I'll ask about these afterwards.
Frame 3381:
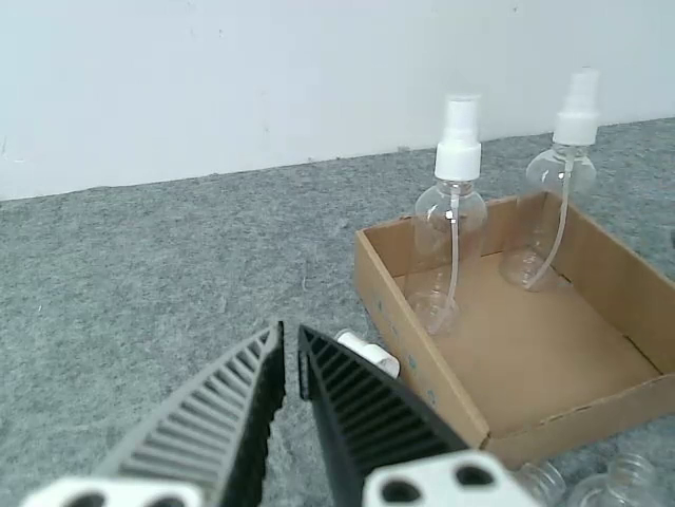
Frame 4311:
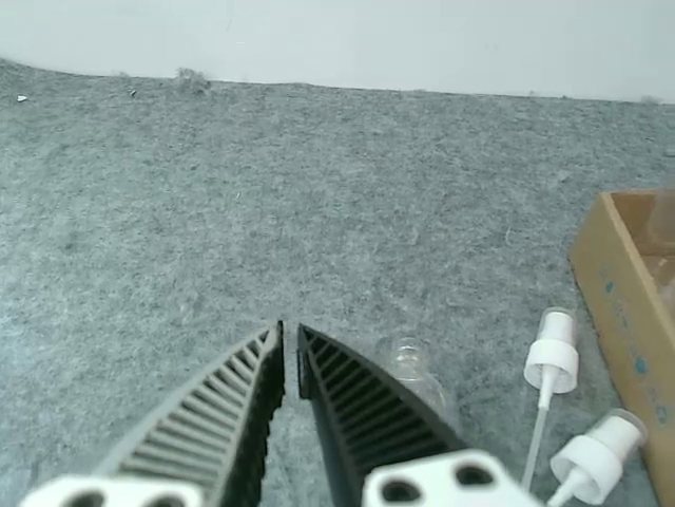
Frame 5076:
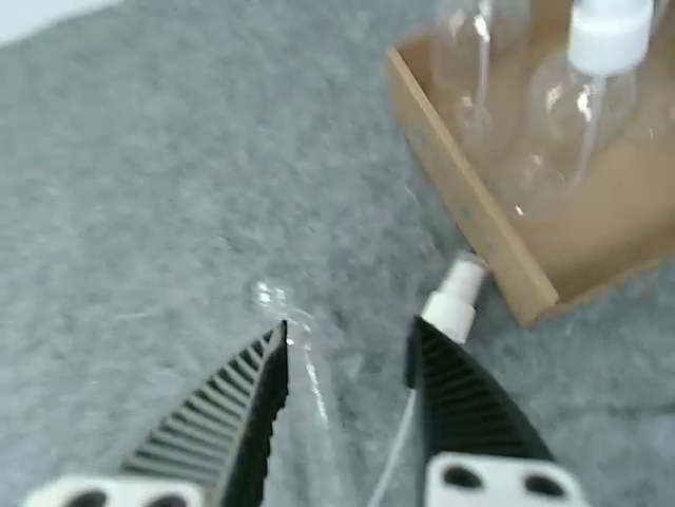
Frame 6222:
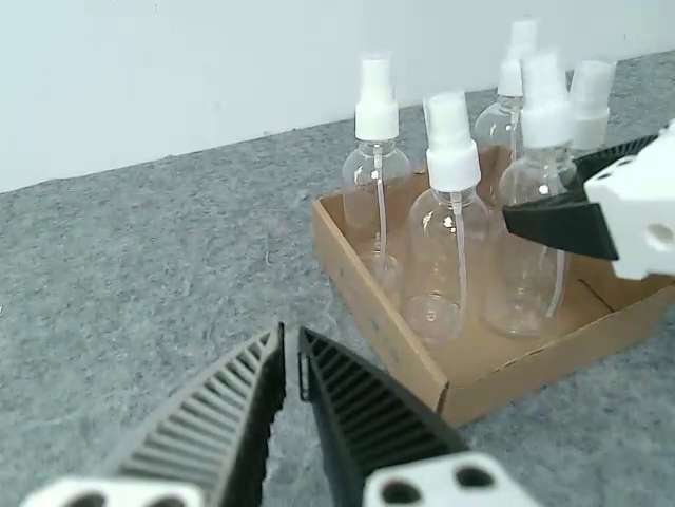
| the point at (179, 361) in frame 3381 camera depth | 36.9cm |
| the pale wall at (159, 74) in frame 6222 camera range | 40.5cm |
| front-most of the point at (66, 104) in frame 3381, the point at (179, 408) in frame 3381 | the point at (179, 408) in frame 3381 |
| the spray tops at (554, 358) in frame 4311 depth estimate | 24.8cm |
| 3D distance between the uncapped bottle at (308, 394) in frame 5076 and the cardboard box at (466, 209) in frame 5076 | 12.2cm |
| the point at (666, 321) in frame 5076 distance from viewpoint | 22.1cm |
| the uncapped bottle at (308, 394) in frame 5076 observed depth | 23.8cm |
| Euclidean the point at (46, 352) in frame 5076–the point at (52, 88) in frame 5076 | 18.5cm |
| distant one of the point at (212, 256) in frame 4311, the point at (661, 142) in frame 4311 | the point at (661, 142) in frame 4311 |
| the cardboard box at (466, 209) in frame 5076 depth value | 24.1cm |
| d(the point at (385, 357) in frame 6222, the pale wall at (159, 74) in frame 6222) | 31.0cm |
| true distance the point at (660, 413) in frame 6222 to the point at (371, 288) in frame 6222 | 15.1cm |
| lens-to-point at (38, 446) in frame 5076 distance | 25.4cm |
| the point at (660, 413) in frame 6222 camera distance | 22.9cm |
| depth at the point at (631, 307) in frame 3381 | 35.0cm |
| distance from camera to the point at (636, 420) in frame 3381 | 28.7cm |
